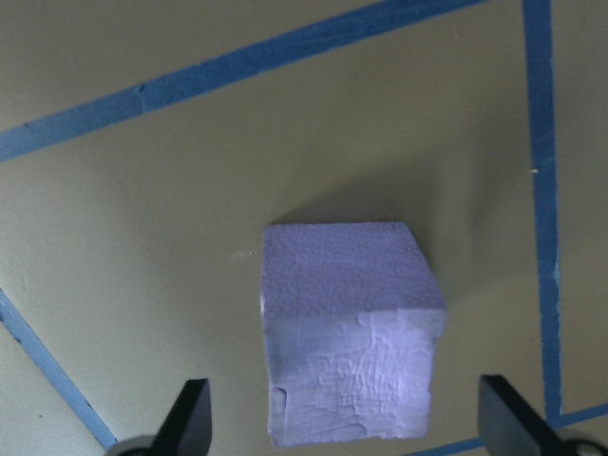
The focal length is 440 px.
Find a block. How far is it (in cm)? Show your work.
Pixel: (349, 332)
Opposite edges: (264, 336), (443, 325)
Size in pixels = sqrt((443 - 264)**2 + (336 - 325)**2) = 179 px
Actual size ~ 5.6 cm
Distance = focal length * actual size / size in pixels = 440 * 5.6 / 179 = 13.8 cm
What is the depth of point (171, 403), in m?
0.23
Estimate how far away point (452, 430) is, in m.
0.25
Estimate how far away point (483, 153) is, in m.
0.18
